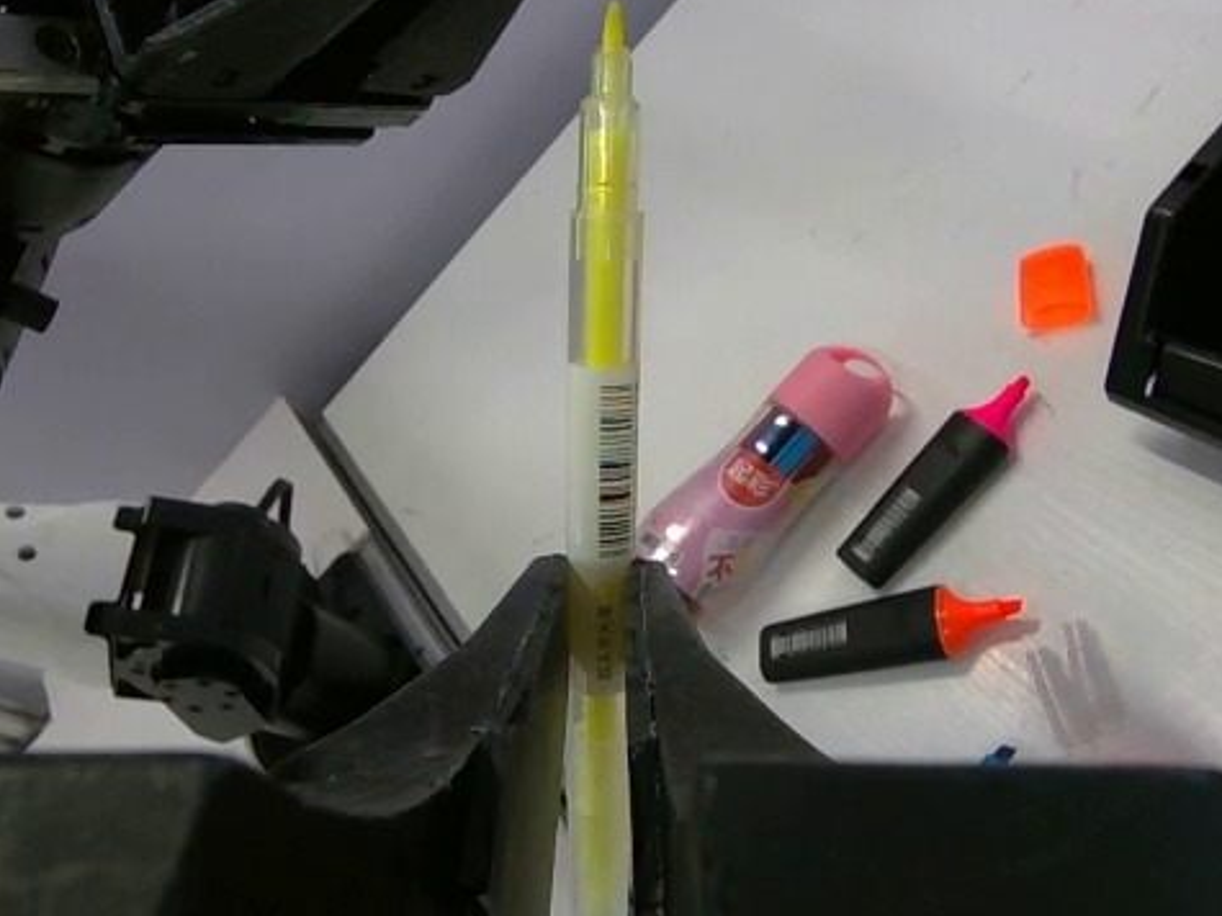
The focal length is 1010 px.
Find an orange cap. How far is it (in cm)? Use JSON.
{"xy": [1058, 279], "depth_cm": 39.6}
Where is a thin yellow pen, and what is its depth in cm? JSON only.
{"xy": [605, 261], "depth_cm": 13.3}
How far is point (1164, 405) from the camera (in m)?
0.33
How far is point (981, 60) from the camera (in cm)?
49.6
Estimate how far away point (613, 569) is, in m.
0.14
